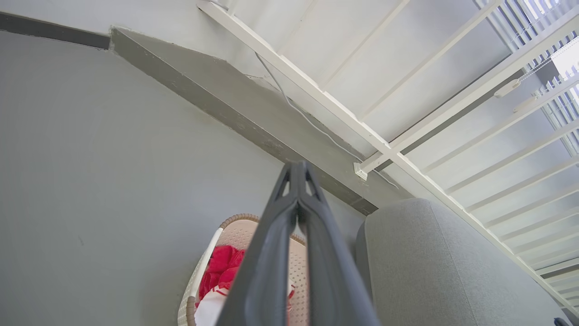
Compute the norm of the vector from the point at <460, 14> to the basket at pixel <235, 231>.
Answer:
I'd say 0.908 metres.
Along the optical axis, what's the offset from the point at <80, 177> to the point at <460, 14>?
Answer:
Roughly 0.260 metres.
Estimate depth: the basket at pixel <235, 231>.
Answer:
The basket at pixel <235, 231> sits about 0.451 metres away.
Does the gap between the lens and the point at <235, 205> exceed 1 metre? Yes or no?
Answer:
No
